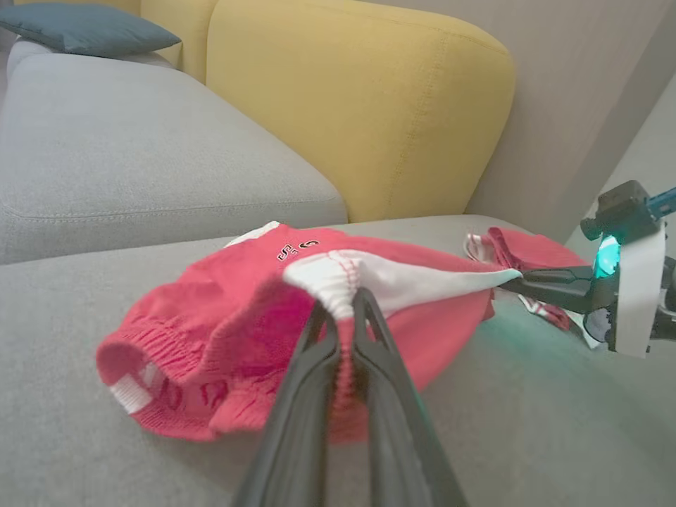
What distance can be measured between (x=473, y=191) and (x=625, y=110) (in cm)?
32.4

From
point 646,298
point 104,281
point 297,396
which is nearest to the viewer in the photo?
point 297,396

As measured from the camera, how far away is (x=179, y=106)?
2.747 ft

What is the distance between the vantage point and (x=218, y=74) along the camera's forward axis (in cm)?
126.6

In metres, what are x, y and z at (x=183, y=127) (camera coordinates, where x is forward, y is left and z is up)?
(0.694, 0.307, 0.250)

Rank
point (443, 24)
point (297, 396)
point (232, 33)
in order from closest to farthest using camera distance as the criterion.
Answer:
point (297, 396)
point (443, 24)
point (232, 33)

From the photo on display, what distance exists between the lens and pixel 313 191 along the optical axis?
2.171ft

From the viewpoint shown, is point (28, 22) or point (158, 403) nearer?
point (158, 403)

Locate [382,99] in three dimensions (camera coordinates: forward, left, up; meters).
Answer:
(0.650, -0.082, 0.286)

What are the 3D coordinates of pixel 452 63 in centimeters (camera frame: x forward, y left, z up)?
(59.1, -19.5, 32.3)

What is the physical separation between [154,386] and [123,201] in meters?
0.374

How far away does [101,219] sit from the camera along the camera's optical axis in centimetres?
44.4

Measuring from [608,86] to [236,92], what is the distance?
3.318ft

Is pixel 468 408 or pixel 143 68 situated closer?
pixel 468 408

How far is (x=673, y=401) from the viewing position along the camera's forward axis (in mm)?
338

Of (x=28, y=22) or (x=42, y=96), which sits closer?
(x=42, y=96)

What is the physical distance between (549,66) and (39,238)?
36.12 inches

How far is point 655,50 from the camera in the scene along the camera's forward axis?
0.594m

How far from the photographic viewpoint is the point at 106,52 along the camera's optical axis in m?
1.229

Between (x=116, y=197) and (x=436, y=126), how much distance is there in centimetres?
52.9

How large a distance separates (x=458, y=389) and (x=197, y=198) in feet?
1.450

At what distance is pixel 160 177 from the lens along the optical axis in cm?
52.0

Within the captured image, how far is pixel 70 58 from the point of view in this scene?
1.052 m
